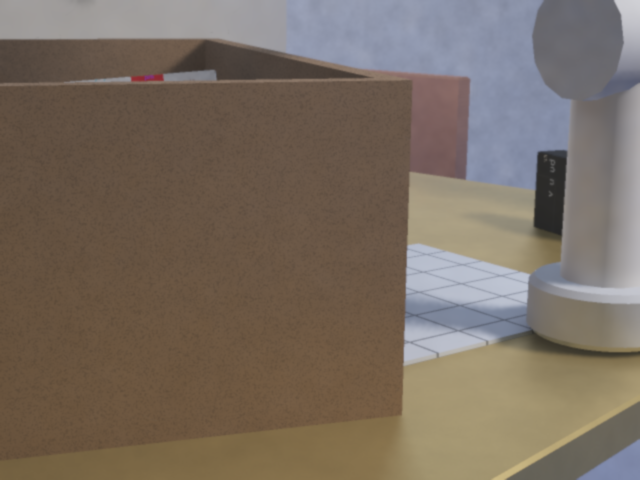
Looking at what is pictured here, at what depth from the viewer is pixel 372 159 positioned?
54.3 centimetres

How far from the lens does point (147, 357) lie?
0.53 metres

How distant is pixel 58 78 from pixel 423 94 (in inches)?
50.53

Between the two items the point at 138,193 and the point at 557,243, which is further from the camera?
the point at 557,243

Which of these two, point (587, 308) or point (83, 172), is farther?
point (587, 308)

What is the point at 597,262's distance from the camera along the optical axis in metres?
0.68

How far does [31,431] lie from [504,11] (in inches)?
125.91

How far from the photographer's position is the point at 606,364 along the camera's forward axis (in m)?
0.66

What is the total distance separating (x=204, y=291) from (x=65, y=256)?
0.218 ft

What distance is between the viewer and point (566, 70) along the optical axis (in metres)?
0.66

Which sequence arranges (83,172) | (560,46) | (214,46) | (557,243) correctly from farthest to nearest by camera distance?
1. (557,243)
2. (214,46)
3. (560,46)
4. (83,172)

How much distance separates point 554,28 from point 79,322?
13.09 inches

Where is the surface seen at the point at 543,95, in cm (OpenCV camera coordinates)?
(71.4, -46.1, 361.9)

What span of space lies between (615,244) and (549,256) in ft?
0.81

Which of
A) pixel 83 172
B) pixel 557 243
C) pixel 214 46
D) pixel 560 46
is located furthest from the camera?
pixel 557 243

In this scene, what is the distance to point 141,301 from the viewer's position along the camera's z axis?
1.713 feet

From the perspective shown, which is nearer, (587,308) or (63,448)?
(63,448)

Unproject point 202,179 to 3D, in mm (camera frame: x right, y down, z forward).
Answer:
(-54, -28, 519)

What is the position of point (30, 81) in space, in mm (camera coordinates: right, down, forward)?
(-219, -120, 859)

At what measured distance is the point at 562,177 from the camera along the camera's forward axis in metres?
0.99

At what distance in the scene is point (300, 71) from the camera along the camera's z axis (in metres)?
0.66

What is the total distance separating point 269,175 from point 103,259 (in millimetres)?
85

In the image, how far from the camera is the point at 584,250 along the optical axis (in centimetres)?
68.3
